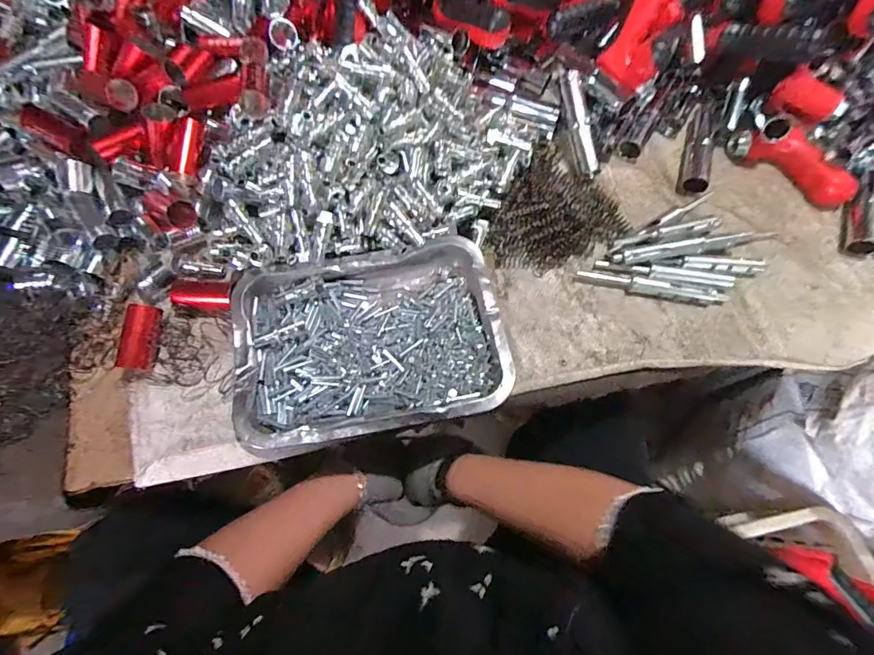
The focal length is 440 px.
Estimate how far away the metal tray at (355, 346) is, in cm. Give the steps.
Endpoints: (232, 392), (509, 341)
Physical size ≈ 27.3 cm
Size in the image = √((509 - 232)² + (392 - 341)²) = 282 px
Distance = focal length × physical size / size in the image = 440 × 27.3 / 282 = 42.6 cm
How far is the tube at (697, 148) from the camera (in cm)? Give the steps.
Endpoints: (704, 102), (691, 195)
Physical size ≈ 11.6 cm
Size in the image = √((704 - 691)² + (195 - 102)²) = 94 px
Distance = focal length × physical size / size in the image = 440 × 11.6 / 94 = 54.3 cm
